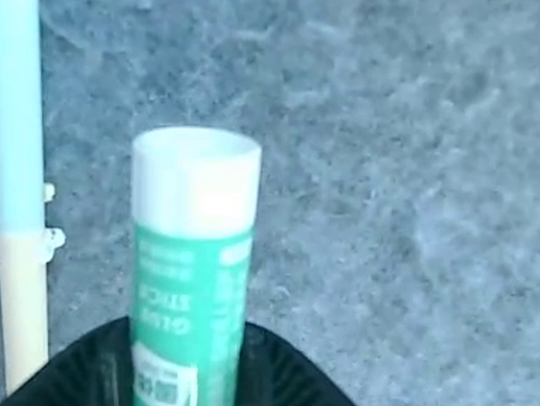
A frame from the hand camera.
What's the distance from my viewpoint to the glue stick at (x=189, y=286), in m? It's roughly 0.109 metres from the lens.
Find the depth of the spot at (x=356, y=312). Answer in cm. Roughly 17.9 centimetres from the viewpoint.
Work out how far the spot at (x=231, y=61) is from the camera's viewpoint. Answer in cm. Around 14.8 centimetres.
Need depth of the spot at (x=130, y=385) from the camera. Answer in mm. Its depth is about 117 millimetres.
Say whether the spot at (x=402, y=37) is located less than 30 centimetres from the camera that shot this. yes
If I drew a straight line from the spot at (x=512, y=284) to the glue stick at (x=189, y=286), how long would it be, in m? About 0.104 metres apart.
